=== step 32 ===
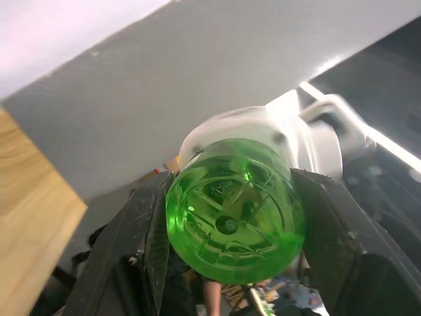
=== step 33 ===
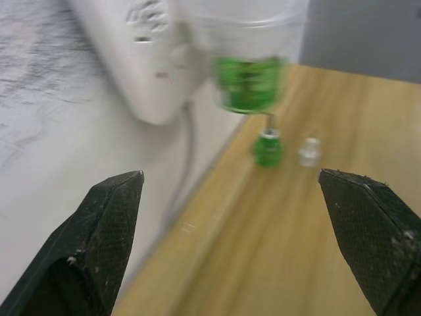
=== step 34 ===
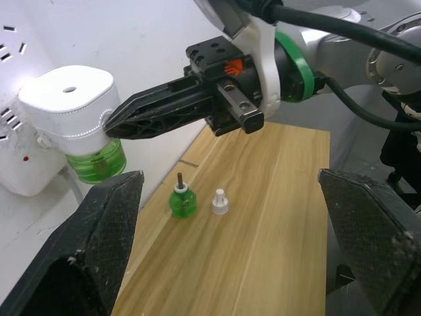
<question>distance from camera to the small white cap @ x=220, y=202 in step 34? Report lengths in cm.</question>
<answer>40.8</answer>
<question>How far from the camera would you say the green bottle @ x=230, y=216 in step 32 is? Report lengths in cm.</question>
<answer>8.1</answer>
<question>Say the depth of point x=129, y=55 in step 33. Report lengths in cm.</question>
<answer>14.6</answer>
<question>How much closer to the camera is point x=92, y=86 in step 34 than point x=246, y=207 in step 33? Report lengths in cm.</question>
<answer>17.4</answer>
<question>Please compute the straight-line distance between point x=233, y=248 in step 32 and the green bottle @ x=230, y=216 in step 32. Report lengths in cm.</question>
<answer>1.1</answer>
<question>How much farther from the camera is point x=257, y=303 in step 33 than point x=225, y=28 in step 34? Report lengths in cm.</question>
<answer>10.3</answer>
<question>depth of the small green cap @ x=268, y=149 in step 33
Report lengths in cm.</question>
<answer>37.0</answer>
